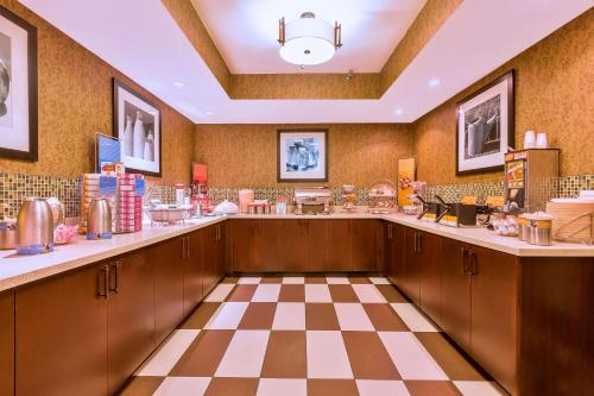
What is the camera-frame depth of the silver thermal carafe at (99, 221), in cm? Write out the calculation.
Edge pixels: (99, 197), (99, 239)
Physical size across the view ~ 25.2 cm
Size in pixels = 239 - 197 = 42 px
Focal length ~ 300 px
Distance from the camera = focal length * physical size / size in pixels = 300 * 25.2 / 42 = 180.0 cm
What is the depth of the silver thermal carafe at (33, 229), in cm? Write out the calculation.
Edge pixels: (33, 196), (33, 254)
Physical size across the view ~ 25.4 cm
Size in pixels = 254 - 196 = 58 px
Distance from the camera = focal length * physical size / size in pixels = 300 * 25.4 / 58 = 131.4 cm
